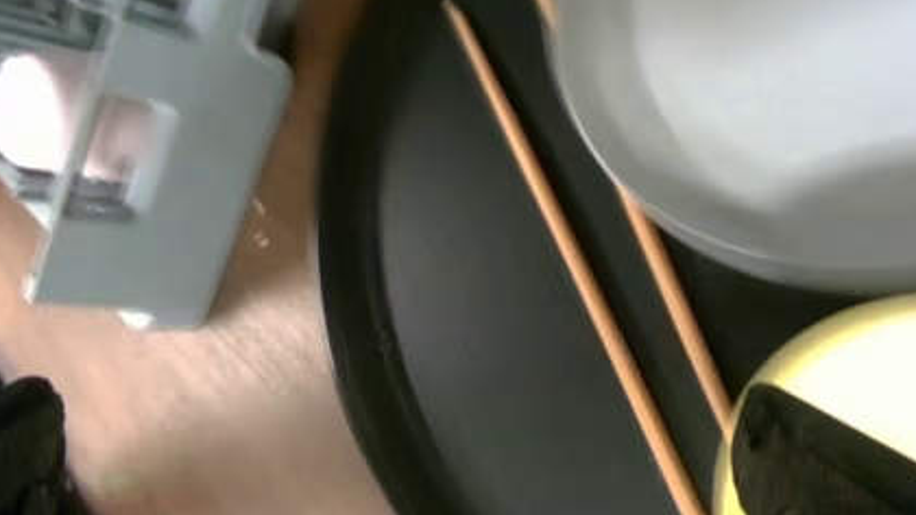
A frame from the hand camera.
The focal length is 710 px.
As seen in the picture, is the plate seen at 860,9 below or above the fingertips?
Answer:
Above.
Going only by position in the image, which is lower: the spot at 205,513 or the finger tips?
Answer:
The spot at 205,513.
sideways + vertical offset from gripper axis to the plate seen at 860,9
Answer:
14.3 cm right, 2.3 cm up.
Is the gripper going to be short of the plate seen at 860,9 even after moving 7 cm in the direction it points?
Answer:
Yes.
